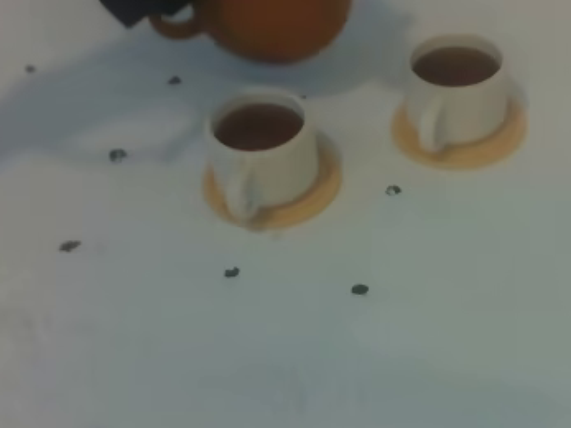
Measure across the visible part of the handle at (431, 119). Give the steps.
Real size: about 2.8 cm
Endpoints: (431, 99), (431, 152)
Size in the image = 152 - 99 = 53 px
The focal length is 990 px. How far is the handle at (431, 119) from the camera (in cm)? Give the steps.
Depth = focal length * real size / size in the image = 990 * 2.8 / 53 = 52.3 cm
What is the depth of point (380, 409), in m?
0.434
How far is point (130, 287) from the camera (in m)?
0.497
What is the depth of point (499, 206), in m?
0.515
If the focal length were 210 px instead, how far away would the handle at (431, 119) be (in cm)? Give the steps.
Depth = focal length * real size / size in the image = 210 * 2.8 / 53 = 11.1 cm
